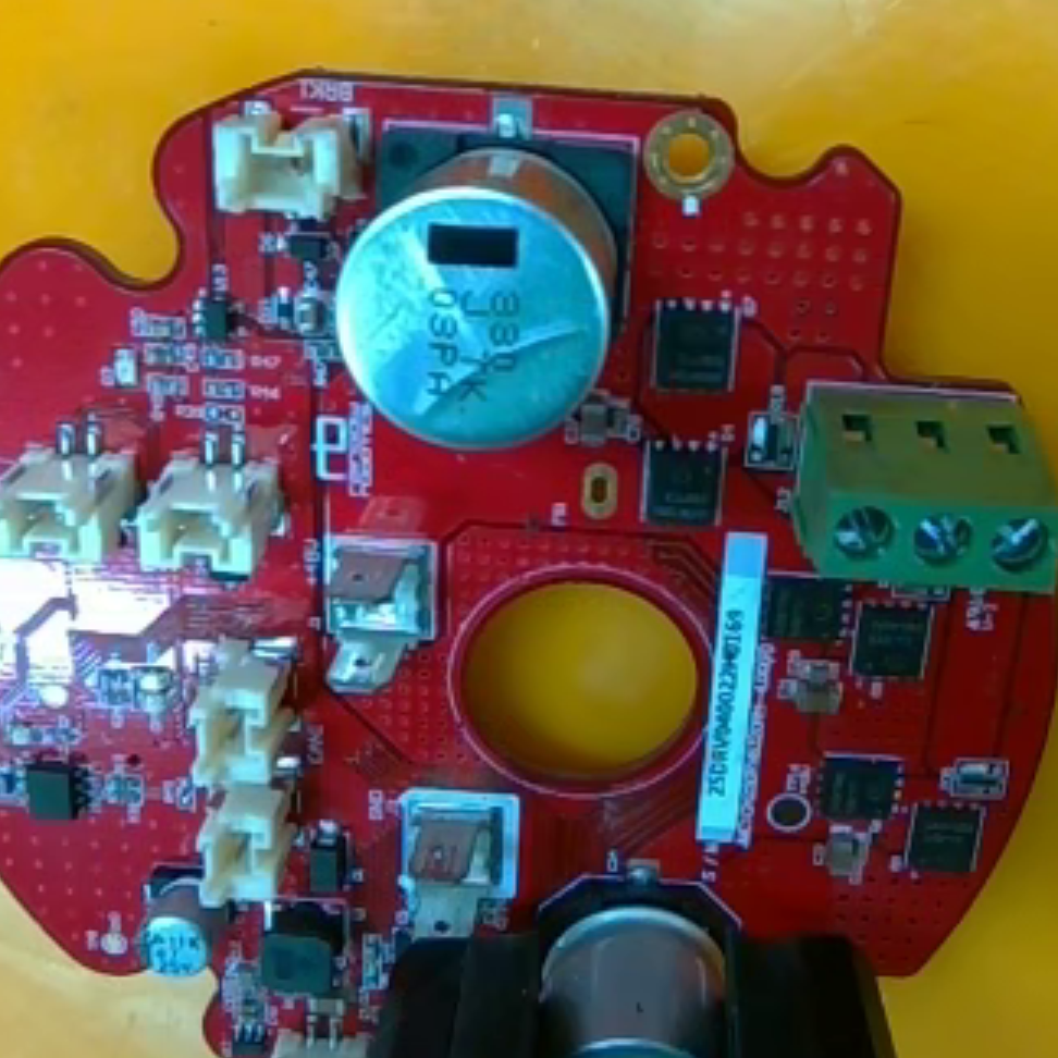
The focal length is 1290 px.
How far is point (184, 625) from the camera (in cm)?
10.6
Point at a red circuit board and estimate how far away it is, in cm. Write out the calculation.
Position in the image: (866, 729)
Edge pixels: (337, 74), (567, 888)
Apparent size = √((567 − 337)² + (888 − 74)²) = 846 px
Real size ≈ 6.9 cm
Distance from the camera = focal length × real size / apparent size = 1290 × 6.9 / 846 = 10.5 cm
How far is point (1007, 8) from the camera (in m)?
0.09
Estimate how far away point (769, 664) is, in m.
0.10
